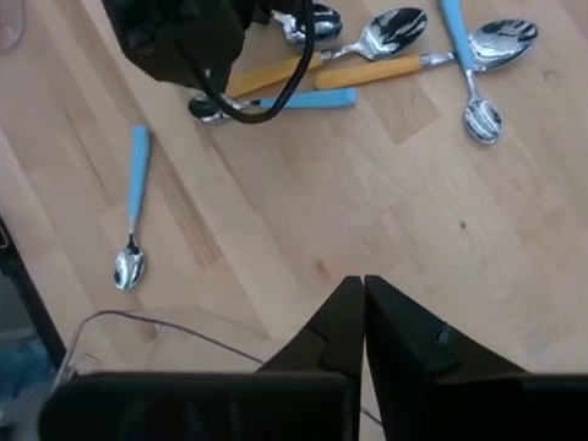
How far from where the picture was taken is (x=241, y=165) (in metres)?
0.378

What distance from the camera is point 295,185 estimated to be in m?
0.366

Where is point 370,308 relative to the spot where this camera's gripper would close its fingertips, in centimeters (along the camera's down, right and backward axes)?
(0.0, -0.1, 2.1)

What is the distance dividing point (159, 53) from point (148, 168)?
0.202 meters

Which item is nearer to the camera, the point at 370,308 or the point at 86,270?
the point at 370,308

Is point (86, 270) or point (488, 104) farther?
point (86, 270)

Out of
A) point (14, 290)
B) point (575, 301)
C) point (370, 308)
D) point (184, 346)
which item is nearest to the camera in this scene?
point (370, 308)

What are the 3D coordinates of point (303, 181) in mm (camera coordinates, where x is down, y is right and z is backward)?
(-35, 9, -365)

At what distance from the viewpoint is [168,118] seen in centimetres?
39.5

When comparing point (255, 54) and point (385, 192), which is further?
point (255, 54)

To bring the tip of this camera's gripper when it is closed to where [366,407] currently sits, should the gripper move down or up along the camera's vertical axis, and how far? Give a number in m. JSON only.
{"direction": "down", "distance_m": 0.146}

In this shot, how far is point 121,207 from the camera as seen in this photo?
15.72 inches

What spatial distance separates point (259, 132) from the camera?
14.80 inches

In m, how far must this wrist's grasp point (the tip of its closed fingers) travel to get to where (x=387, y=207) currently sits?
0.252

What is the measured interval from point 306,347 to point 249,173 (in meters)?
0.320

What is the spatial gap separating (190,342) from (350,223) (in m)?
0.188

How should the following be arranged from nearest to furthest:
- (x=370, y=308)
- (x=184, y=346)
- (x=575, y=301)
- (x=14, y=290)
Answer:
(x=370, y=308), (x=575, y=301), (x=184, y=346), (x=14, y=290)

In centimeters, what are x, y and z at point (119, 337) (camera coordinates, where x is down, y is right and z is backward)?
(11.3, -16.8, -39.3)

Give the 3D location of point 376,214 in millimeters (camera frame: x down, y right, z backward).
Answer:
(-5, 74, -351)

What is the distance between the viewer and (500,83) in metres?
0.336

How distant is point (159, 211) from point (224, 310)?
0.115 meters

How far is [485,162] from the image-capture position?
335 millimetres

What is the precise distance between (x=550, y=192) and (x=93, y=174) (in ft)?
1.404

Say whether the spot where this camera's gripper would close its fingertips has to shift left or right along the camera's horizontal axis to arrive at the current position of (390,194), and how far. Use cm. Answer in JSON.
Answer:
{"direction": "right", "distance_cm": 6.8}

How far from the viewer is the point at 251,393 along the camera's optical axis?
0.035 m

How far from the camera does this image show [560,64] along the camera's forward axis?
12.86 inches

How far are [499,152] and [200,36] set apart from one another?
262 mm
